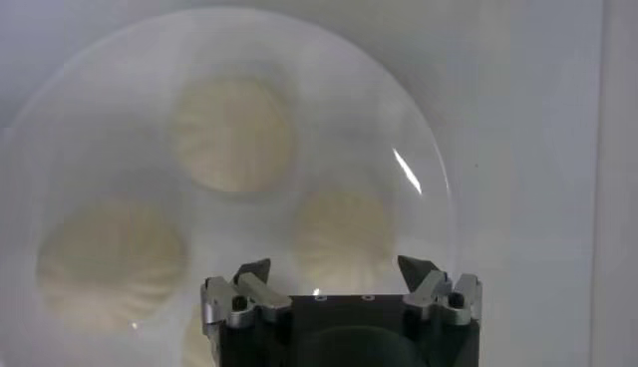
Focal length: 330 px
[request] Could you estimate how far the spot at pixel column 563, row 209 is from the camera?
[1] 32.2 centimeters
[2] 19.8 centimeters
[3] 12.2 centimeters
[4] 7.5 centimeters
[reply] 1
[request] How far from the spot at pixel column 359, row 270 is the spot at pixel column 225, row 267?
[1] 20.6 centimeters
[2] 2.6 centimeters
[3] 5.2 centimeters
[4] 10.3 centimeters
[reply] 4
[request] Distance of the spot at pixel column 359, row 270 from the lens?
[1] 26.3 centimeters
[2] 12.2 centimeters
[3] 5.7 centimeters
[4] 2.6 centimeters
[reply] 1
[request] How far from the spot at pixel column 241, row 179 is the spot at pixel column 174, row 176?
[1] 1.9 centimeters
[2] 4.5 centimeters
[3] 2.9 centimeters
[4] 1.2 centimeters
[reply] 2
[request] Give me the depth of the spot at pixel column 30, row 22.
[1] 124.9 centimeters
[2] 68.4 centimeters
[3] 20.5 centimeters
[4] 37.5 centimeters
[reply] 3
[request] distance from camera to the spot at pixel column 225, row 267?
[1] 40.9 centimeters
[2] 23.9 centimeters
[reply] 2
[request] More than 40 centimeters between the camera and the spot at pixel column 174, row 176?
[1] Yes
[2] No
[reply] 2
[request] How far are the spot at pixel column 30, row 22 and the spot at pixel column 357, row 57 from each other?
[1] 156.1 centimeters
[2] 41.4 centimeters
[3] 80.4 centimeters
[4] 21.3 centimeters
[reply] 4
